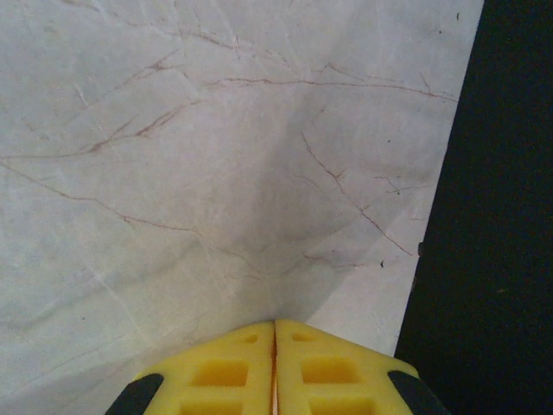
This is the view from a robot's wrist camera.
**What depth does the camera see the point at <409, 192> at? Roughly is fine.**
about 104 mm

**how far is the bare table at pixel <173, 173> from the point at <384, 306> in real life
Roughly is fine.**
about 83 mm

**Of the two, the bare table at pixel <173, 173> and the point at <384, 306>, which one is farther back?**
the point at <384, 306>

**Report the depth value at the point at <466, 167>. Roughly is fine.**
about 104 mm

**Compute the depth of the point at <388, 322> in camera coordinates. Roughly is fine.**
about 116 mm

**How far off is the point at <377, 124> from whoever took this picture? Roughly is fine.**
about 90 mm

**Tell me how far it is between the point at <466, 167> and the point at <377, 124>. Roughly is fine.**
about 36 mm

